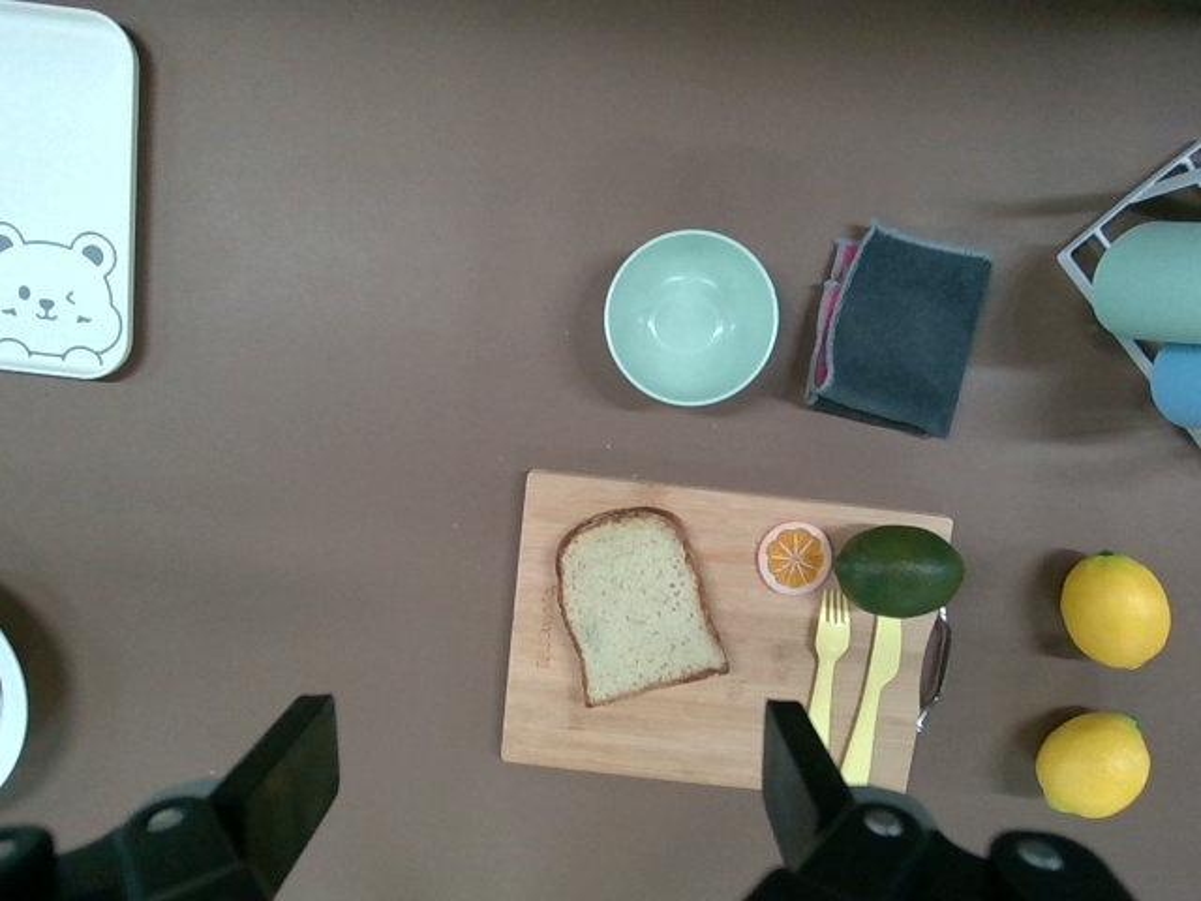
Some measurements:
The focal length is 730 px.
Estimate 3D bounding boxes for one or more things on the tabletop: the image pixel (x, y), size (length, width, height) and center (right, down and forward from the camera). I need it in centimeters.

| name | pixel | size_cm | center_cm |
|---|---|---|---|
| yellow lemon | [1113, 607] | [8.0, 6.1, 5.9] | [38.1, 11.8, 54.4] |
| yellow lemon | [1091, 764] | [6.9, 6.6, 6.0] | [37.2, 23.6, 55.6] |
| dark blue cloth | [896, 342] | [14.1, 11.6, 3.4] | [22.1, -9.0, 53.9] |
| mint green bowl | [691, 318] | [12.0, 12.0, 4.3] | [6.5, -9.7, 53.8] |

